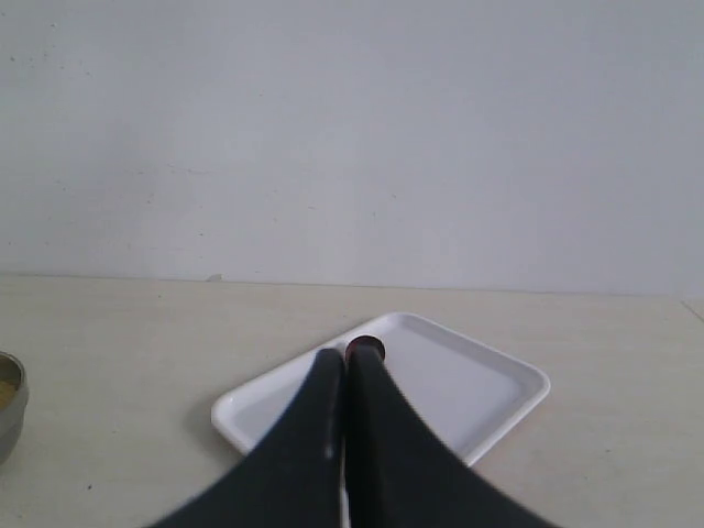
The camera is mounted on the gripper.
which one is more distant pixel (245, 402) or pixel (531, 237)
pixel (531, 237)
Order pixel (549, 245) and pixel (634, 441) by distance to the camera: which is closest?
pixel (634, 441)
Could you tell me how far apart pixel (245, 402) and pixel (549, 245) really are? [m]
0.404
How far is pixel (531, 237) from pixel (663, 233)? [m]
0.150
Depth reading at pixel (277, 179)? [m]
0.654
How far do you reckon pixel (326, 113) is from pixel (634, 441)? [m]
0.437
Estimate the camera's range to pixel (663, 233). [m]
0.644
What's the range from the camera to pixel (326, 113)? [m]
0.619
